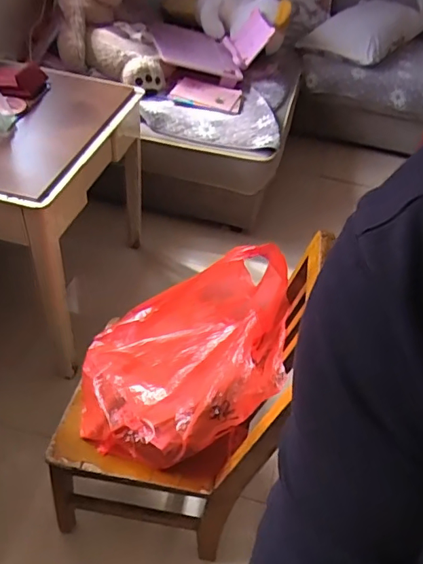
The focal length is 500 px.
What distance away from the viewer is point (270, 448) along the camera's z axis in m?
0.747

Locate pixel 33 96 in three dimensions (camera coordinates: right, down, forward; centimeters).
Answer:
(-50.3, -52.5, 139.7)

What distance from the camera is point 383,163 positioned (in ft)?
8.893

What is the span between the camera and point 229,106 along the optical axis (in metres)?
2.004

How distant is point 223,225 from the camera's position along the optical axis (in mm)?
2084

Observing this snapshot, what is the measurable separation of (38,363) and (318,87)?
1.912 m

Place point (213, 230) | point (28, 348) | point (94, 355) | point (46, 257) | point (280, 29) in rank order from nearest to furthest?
1. point (94, 355)
2. point (46, 257)
3. point (28, 348)
4. point (213, 230)
5. point (280, 29)

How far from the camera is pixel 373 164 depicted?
2.684 m

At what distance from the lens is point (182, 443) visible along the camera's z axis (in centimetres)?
84.6

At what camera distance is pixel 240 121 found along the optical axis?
193.3 cm

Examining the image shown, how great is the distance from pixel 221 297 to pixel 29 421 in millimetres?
714

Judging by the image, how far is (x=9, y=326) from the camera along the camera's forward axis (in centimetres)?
131.9

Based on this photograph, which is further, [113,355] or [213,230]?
[213,230]

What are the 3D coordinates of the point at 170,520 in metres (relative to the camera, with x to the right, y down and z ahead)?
(-0.086, 0.503, 1.039)

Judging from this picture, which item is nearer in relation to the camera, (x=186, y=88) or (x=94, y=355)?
(x=94, y=355)

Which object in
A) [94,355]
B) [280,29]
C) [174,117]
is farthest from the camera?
[280,29]

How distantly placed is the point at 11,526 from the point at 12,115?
3.403 feet

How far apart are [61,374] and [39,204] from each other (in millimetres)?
621

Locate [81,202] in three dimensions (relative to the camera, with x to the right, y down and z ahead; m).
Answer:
(-0.341, -0.210, 1.298)

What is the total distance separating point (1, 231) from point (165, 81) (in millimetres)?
1201

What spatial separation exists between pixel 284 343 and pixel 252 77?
174.6cm

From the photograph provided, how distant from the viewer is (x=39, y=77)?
4.626 feet

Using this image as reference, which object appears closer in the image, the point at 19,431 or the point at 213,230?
the point at 19,431
